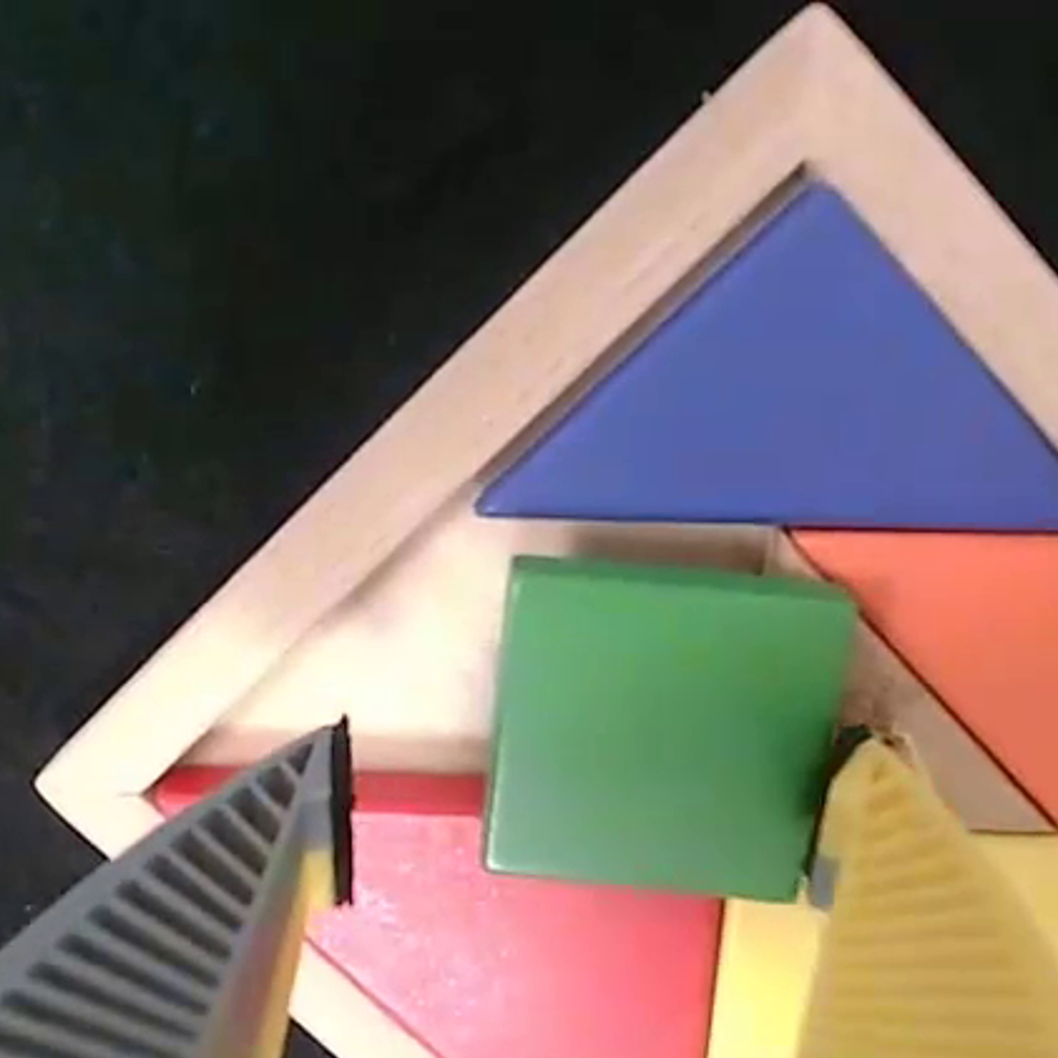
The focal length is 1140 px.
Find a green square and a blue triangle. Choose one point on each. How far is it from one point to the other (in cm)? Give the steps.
Green square: pixel (669, 697), depth ≈ 11.9 cm
Blue triangle: pixel (810, 395), depth ≈ 11.3 cm
Difference across the image ≈ 3.3 cm
Depth difference = 11.9 − 11.3 = 0.6 cm
Distance = √(difference across the image² + depth difference²) = √(3.3² + 0.6²) = 3.4 cm
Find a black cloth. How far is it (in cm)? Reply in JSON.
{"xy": [26, 295], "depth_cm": 12.4}
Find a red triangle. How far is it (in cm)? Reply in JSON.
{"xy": [564, 993], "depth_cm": 14.1}
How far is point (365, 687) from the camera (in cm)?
13.4
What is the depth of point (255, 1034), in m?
0.094
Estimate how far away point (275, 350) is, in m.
0.124
